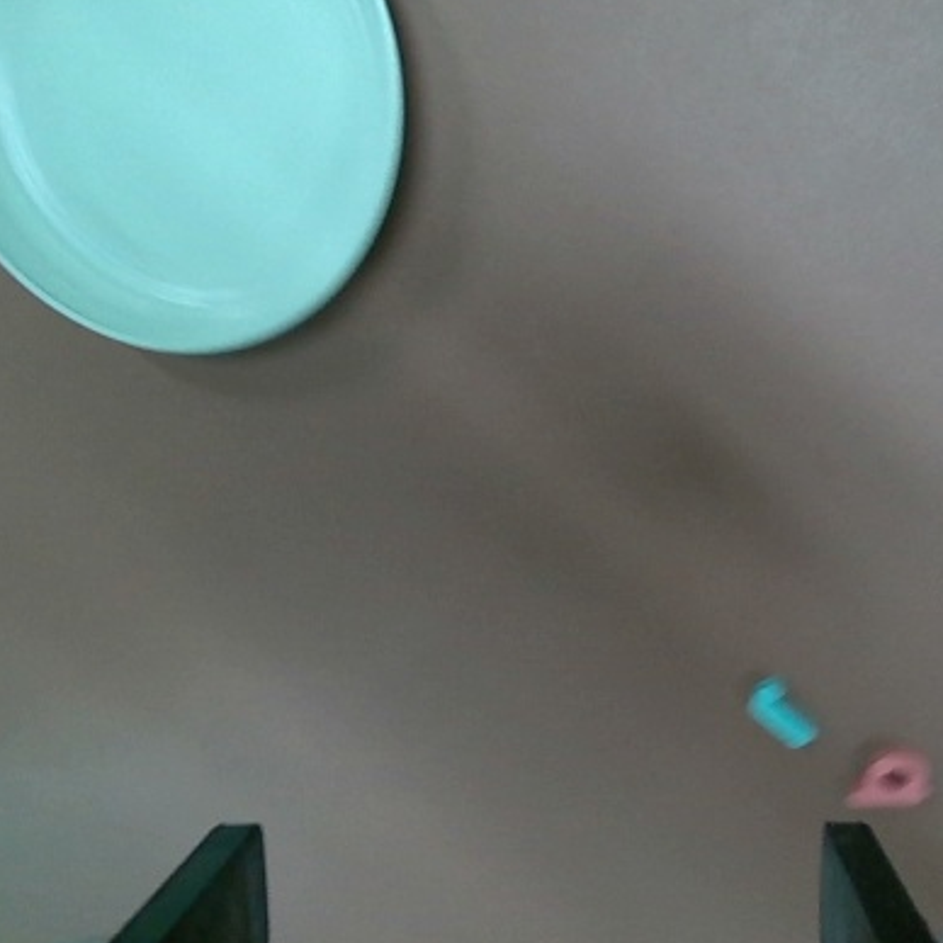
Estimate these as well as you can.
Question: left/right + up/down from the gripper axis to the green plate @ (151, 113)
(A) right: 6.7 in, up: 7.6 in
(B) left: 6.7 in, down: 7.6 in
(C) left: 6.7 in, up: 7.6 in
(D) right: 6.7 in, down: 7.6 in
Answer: C

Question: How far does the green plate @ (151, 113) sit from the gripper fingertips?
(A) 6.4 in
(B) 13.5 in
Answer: B

